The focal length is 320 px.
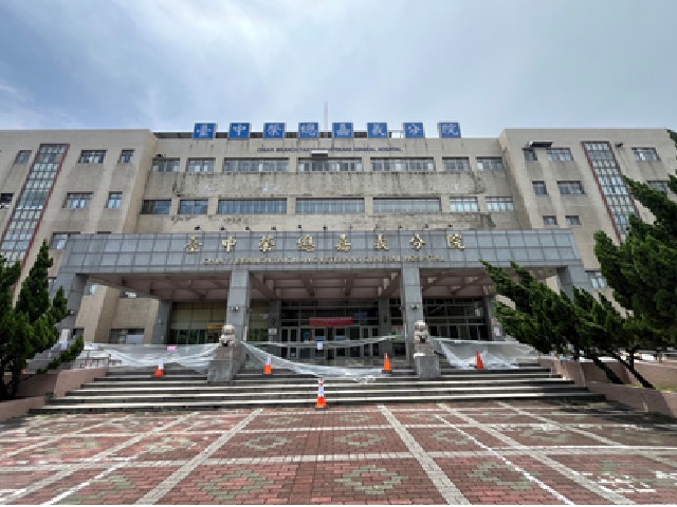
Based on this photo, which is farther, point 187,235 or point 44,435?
point 187,235

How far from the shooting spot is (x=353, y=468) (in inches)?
204

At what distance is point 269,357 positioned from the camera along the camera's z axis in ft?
45.5

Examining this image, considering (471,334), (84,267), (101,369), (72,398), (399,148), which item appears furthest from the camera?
(399,148)

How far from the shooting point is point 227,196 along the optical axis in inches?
1101

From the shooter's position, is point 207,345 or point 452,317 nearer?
point 207,345

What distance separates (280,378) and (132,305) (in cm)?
1794

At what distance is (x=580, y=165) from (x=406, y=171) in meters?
15.7

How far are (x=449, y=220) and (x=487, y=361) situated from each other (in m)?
15.4

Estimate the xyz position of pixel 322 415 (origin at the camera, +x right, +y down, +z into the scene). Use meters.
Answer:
(-0.49, 4.86, 9.61)

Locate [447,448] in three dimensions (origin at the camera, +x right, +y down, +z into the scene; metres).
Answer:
(2.10, 3.73, 6.13)

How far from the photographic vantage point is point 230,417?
9608 millimetres

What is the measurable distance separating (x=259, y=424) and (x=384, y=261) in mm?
10104

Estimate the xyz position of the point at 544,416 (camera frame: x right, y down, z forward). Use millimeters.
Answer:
(5636, 4470, 8763)

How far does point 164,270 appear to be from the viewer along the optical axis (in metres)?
16.5

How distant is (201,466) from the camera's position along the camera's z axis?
17.8 ft

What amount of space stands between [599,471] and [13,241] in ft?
120

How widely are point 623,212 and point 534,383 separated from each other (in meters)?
24.3

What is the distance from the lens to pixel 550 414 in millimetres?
8996

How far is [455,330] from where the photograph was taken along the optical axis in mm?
24111

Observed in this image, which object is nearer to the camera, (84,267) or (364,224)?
(84,267)

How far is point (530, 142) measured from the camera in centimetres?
2926

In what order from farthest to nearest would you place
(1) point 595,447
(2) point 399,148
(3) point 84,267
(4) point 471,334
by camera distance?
(2) point 399,148 → (4) point 471,334 → (3) point 84,267 → (1) point 595,447
